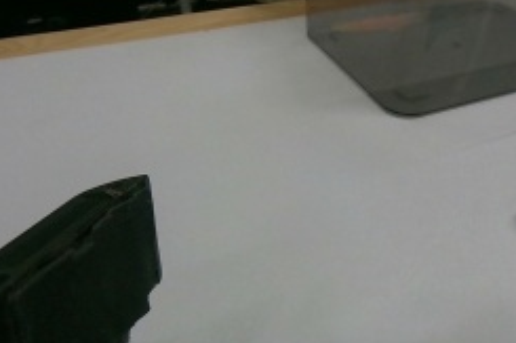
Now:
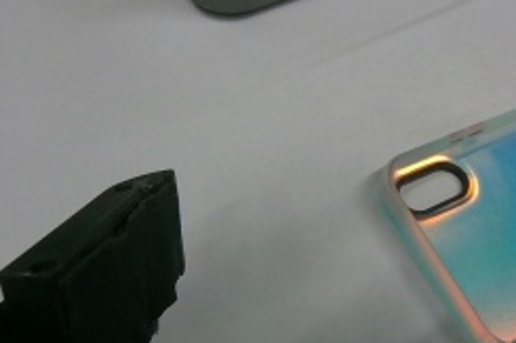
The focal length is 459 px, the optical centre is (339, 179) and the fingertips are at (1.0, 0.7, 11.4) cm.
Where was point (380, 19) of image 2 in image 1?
[508, 124]
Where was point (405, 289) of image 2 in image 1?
out of view
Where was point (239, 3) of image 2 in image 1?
[410, 107]
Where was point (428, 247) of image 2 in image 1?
out of view
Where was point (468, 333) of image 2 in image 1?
out of view
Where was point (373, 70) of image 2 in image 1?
[510, 152]
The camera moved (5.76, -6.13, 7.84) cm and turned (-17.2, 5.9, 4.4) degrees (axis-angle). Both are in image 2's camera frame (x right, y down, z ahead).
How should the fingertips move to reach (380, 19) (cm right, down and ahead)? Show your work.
In image 1: (508, 124)
Lens distortion: small
With the camera's turn undone = (508, 124) rotated by (17.2, -5.9, -4.4) degrees = (458, -33)
Parallax in x = 458 - 380 = 78 px
Pixels from centre = 458 - 339 = 119 px
Depth = (focal length * move right - pixels from centre * move ahead) / parallax = (459 * 5.76 - 119 * 7.84) / 78 = (2643.84 - 932.96) / 78 = 1710.88 / 78 = 21.9 cm
Right of the camera = (x - centre x) * depth / focal length = (380 - 339) * 21.9 / 459 = 2.0 cm
Down from the camera = (y - centre y) * depth / focal length = (19 - 179) * 21.9 / 459 = -7.6 cm
From the fingertips = (right, down, depth) - fingertips = (2.0, -7.6, 21.9) - (1.0, 0.7, 11.4) = (1.0, -8.3, 10.5) cm
Would closing now pinch that exact spot? no
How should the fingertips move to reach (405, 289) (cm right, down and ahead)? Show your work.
In image 1: out of view, so can't triangulate
Depth by eye: about 14.6 cm
Right of the camera = (x - centre x) * depth / focal length = (405 - 339) * 14.6 / 459 = 2.1 cm
Down from the camera = (y - centre y) * depth / focal length = (289 - 179) * 14.6 / 459 = 3.5 cm
From the fingertips = (right, down, depth) - fingertips = (2.1, 3.5, 14.6) - (1.0, 0.7, 11.4) = (1.1, 2.8, 3.2) cm
Would closing now pinch that exact spot? no
